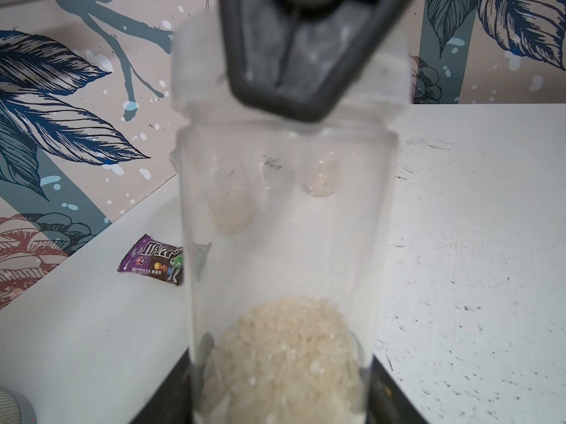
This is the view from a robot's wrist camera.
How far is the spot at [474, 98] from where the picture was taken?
51.6 cm
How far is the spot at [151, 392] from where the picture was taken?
22.8 cm
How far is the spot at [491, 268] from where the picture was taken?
24.5 cm
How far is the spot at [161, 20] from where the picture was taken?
49.5 cm
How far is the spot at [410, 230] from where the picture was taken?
29.8 cm
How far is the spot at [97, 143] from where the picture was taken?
44.8 cm
